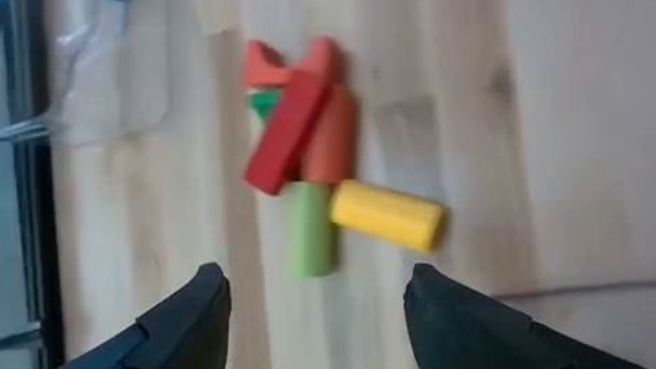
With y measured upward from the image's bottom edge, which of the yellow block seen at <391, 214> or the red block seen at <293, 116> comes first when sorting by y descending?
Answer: the red block
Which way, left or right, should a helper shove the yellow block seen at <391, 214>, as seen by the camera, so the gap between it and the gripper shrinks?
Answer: left
